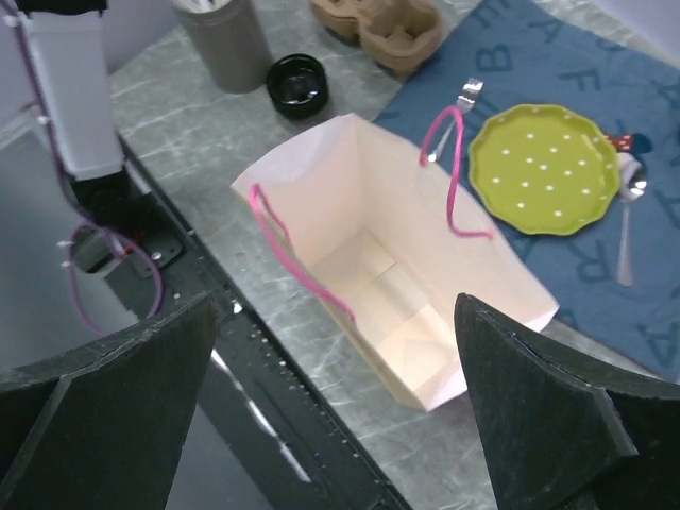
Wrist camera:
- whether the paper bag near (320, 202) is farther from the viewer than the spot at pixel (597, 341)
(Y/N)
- N
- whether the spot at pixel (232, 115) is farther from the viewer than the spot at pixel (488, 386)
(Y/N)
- Y
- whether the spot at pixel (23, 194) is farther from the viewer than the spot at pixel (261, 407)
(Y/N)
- Y
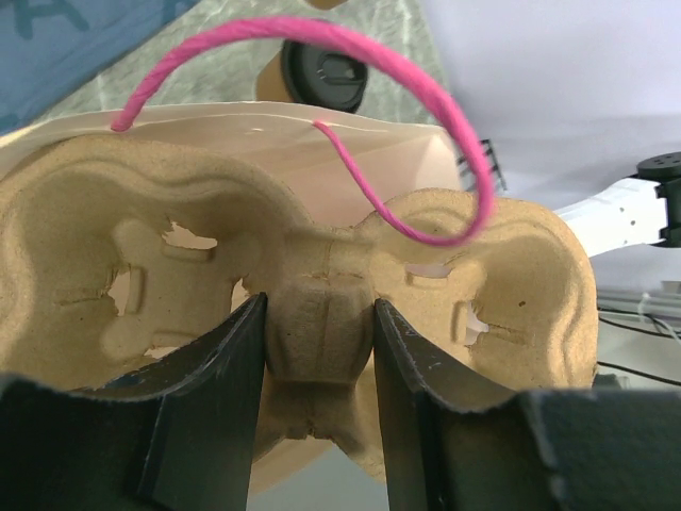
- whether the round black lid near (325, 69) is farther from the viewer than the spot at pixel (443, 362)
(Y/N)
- Y
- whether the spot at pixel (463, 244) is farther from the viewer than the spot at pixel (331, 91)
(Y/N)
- N
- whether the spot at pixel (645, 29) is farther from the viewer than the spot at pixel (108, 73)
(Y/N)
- Y
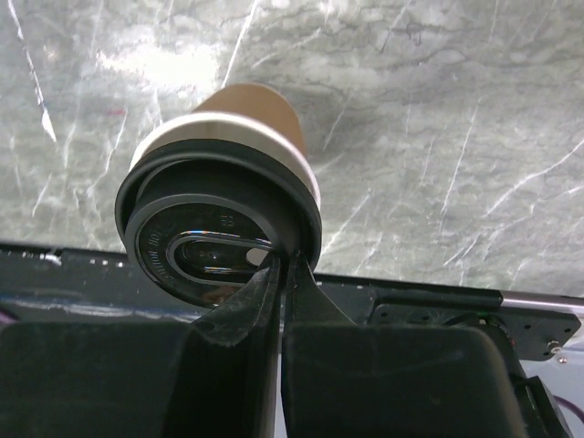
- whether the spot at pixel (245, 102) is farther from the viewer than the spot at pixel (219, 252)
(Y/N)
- Y
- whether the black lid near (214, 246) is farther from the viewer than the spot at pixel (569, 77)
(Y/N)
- N
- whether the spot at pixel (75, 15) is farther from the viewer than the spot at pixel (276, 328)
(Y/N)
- Y
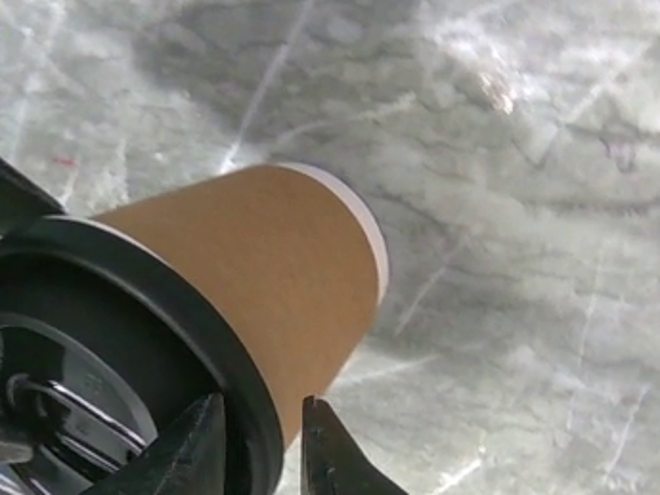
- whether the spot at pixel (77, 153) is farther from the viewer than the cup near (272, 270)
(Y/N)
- Y
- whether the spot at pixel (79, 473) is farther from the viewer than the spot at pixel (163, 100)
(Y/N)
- N
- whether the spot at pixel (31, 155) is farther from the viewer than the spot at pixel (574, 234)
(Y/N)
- Y
